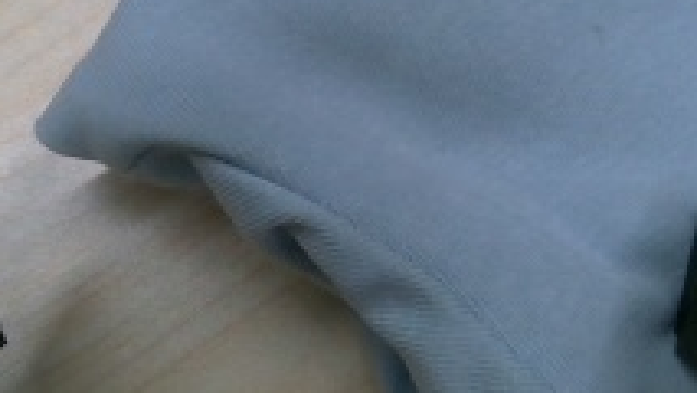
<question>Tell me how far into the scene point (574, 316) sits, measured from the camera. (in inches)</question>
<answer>It's about 3.5 inches away.</answer>
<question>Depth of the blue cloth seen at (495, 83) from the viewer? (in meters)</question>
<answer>0.099 meters or so.</answer>
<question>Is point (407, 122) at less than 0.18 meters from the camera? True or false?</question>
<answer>true</answer>
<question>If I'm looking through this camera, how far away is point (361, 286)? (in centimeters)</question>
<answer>The depth is 8.6 centimeters.</answer>
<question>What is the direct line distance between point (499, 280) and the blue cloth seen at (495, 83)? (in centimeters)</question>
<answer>That's roughly 2.7 centimeters.</answer>
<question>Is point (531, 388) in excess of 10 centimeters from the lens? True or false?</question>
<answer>false</answer>
